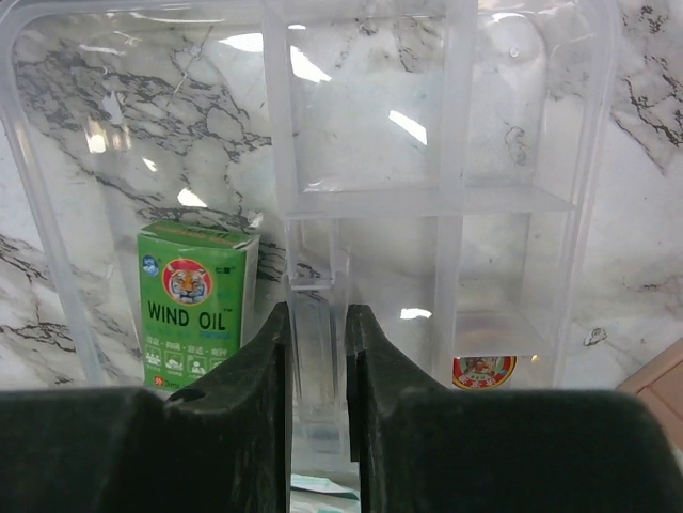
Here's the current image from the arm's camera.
Question: Depth to point <171, 221>, please. Give it in mm.
Answer: 143 mm

Question: Report the depth value at point <428, 176>. Give it in mm.
Answer: 136 mm

Question: Is point <18, 24> further away from the camera than point <648, 403>?
Answer: Yes

Question: What's the distance between point <428, 176> and point <18, 24>, in mm?
Answer: 131 mm

Question: From the camera, how far is point <56, 223>, in mm?
Answer: 145 mm

